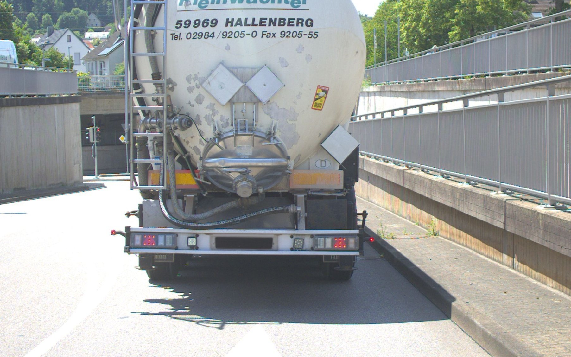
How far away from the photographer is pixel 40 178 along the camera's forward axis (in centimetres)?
4388

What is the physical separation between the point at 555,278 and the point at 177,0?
4.69m

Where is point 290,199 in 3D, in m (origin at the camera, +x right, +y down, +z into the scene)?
(0.07, 0.26, 13.28)

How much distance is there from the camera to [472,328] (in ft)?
31.0

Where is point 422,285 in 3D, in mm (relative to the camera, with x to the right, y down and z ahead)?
(1612, 1247, 12744)

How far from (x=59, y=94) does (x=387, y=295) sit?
126ft

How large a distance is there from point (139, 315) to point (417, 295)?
3199 mm

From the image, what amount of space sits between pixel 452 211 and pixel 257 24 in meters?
7.97

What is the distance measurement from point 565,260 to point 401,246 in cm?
601

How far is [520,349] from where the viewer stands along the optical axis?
785 centimetres

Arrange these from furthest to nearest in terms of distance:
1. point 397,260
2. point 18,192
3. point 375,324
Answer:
point 18,192
point 397,260
point 375,324

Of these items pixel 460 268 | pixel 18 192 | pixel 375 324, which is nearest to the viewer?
pixel 375 324

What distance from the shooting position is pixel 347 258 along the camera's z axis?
1048 cm

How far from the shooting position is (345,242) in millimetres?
10129

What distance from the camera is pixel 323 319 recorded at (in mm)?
10274

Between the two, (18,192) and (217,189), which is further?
(18,192)

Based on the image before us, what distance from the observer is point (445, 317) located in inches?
405

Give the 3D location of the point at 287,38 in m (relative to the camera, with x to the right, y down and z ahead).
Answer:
(0.02, -1.34, 10.47)

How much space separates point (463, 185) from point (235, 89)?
6.59 m

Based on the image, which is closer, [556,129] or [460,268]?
[556,129]

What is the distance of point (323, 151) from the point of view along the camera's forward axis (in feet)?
36.4

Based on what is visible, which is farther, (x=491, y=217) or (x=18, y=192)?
(x=18, y=192)

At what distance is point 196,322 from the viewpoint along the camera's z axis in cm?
1009
